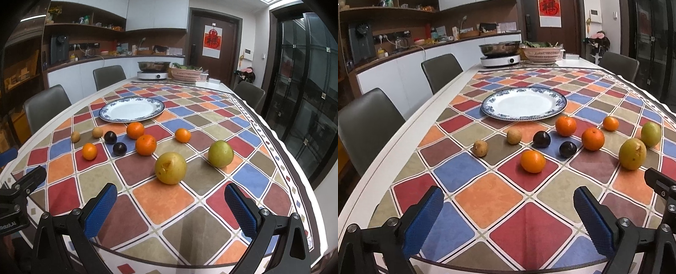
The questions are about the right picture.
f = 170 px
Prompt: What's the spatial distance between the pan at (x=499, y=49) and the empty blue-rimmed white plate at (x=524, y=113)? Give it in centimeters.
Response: 65.8

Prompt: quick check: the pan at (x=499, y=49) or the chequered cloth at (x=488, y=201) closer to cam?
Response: chequered cloth

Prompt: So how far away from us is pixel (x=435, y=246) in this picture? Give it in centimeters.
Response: 14.5

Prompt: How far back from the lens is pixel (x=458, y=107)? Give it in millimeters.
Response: 462

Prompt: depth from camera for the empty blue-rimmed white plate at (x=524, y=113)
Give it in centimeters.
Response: 37.8

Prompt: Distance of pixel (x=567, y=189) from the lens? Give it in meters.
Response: 0.197

